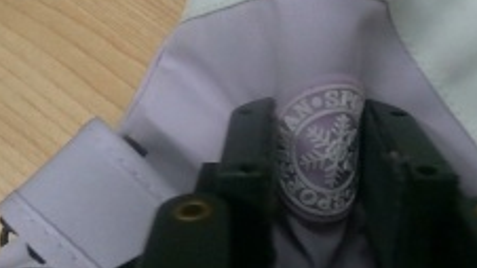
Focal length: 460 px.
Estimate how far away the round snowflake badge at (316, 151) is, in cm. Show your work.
True span ≈ 2.7 cm
Endpoints: (310, 219), (322, 87)
Apparent span = √((322 − 310)² + (219 − 87)²) = 133 px
Depth = focal length × true span / apparent span = 460 × 2.7 / 133 = 9.3 cm
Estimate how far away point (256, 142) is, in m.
0.083
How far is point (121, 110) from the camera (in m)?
0.175
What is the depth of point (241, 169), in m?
0.075
